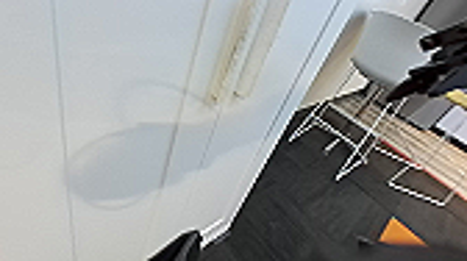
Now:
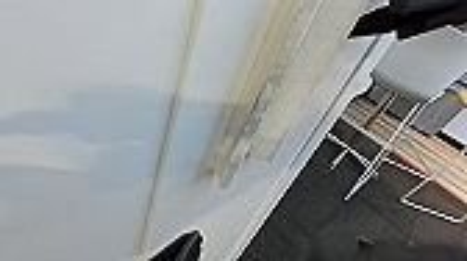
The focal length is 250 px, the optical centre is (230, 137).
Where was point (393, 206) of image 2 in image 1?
[379, 187]
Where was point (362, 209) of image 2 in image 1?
[350, 188]
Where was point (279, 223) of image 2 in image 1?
[274, 195]
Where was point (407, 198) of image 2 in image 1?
[393, 181]
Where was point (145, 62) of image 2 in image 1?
[186, 21]
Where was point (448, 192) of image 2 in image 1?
[435, 179]
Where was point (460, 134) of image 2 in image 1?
[452, 128]
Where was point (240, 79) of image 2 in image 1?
[227, 36]
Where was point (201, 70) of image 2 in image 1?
[208, 28]
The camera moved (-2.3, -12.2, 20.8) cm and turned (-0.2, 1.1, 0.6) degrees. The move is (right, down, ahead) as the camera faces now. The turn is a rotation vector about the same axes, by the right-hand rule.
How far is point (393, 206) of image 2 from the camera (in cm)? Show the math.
Match in image 1: (379, 187)
Lens distortion: small
Without the rotation = (379, 187) rotated by (0.2, -1.1, -0.6) degrees = (373, 184)
Disparity in y = 184 - 206 = -22 px
Pixels from centre = 184 - 137 = 47 px
Depth = (focal length * move down - pixels from centre * move ahead) / disparity = (250 * (-12.2) - 47 * 20.8) / (-22) = (-3050 - 977.6) / (-22) = -4027.6 / (-22) = 183.1 cm
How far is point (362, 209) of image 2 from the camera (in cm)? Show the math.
Match in image 1: (350, 188)
Lens distortion: small
Without the rotation = (350, 188) rotated by (0.2, -1.1, -0.6) degrees = (345, 185)
Disparity in y = 185 - 209 = -24 px
Pixels from centre = 185 - 137 = 48 px
Depth = (focal length * move down - pixels from centre * move ahead) / disparity = (250 * (-12.2) - 48 * 20.8) / (-24) = (-3050 - 998.4) / (-24) = -4048.4 / (-24) = 168.7 cm
